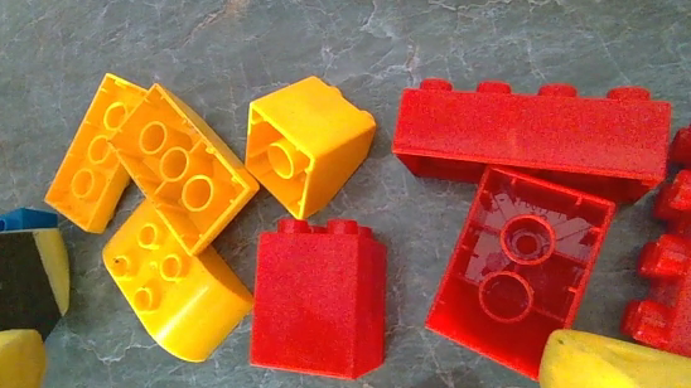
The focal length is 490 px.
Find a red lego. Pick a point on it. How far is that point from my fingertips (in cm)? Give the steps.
Where the fingertips would meet: at (294, 354), depth ≈ 9.3 cm
Red lego: at (319, 287), depth ≈ 13.8 cm
Ahead = object depth - fingertip depth = 13.8 - 9.3 = 4.5 cm
Right of the fingertips ≈ 0.7 cm
Down from the fingertips ≈ -0.2 cm
Straight-line distance = sqrt(ahead^2 + right^2 + down^2) = sqrt(4.5^2 + 0.7^2 + (-0.2)^2) = 4.6 cm
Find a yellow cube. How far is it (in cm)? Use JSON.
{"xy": [310, 136], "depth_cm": 15.3}
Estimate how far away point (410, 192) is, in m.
0.16
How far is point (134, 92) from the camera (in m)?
0.21
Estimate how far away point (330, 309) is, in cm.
13.5
